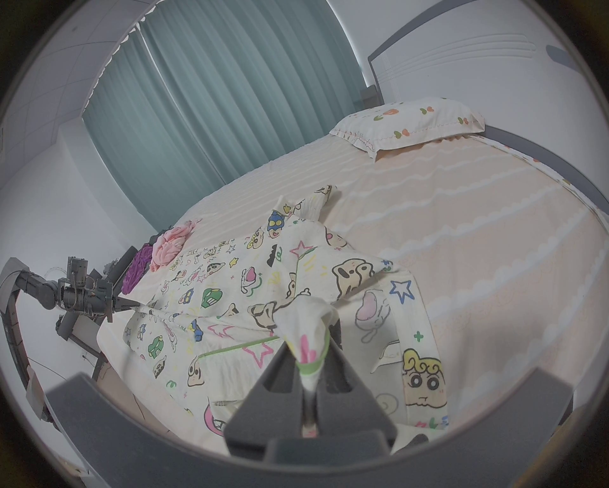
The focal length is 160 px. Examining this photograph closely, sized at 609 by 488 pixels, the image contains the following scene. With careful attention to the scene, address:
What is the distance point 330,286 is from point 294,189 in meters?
0.36

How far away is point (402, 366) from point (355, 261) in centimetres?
10.0

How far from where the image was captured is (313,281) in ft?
0.56

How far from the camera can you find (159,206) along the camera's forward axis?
1.76 metres

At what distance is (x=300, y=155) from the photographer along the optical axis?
0.84 metres

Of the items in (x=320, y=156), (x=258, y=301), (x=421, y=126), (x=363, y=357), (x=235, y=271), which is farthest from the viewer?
(x=320, y=156)

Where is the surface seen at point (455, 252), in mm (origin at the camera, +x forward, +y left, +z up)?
(137, -161, -9)

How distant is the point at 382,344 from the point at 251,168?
68.75 inches

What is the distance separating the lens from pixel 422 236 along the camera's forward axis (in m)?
0.17

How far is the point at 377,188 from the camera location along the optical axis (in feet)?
0.92

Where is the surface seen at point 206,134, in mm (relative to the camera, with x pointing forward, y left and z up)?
(1268, 953, 1070)

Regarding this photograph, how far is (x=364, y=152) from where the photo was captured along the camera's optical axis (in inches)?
17.85

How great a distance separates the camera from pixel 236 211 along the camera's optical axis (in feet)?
1.81

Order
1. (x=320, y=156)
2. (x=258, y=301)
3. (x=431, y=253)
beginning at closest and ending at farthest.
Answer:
(x=431, y=253) < (x=258, y=301) < (x=320, y=156)

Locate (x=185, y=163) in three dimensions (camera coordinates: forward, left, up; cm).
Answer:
(142.8, 129.6, 87.5)

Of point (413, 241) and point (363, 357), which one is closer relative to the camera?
point (363, 357)

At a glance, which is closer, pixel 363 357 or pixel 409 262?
pixel 363 357

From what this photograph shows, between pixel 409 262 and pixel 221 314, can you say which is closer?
pixel 409 262

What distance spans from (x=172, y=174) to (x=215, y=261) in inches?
76.53

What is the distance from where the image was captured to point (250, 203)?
55.0 cm

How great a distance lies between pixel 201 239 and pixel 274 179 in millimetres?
377

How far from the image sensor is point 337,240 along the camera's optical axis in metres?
0.20

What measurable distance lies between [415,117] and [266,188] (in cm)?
54.6
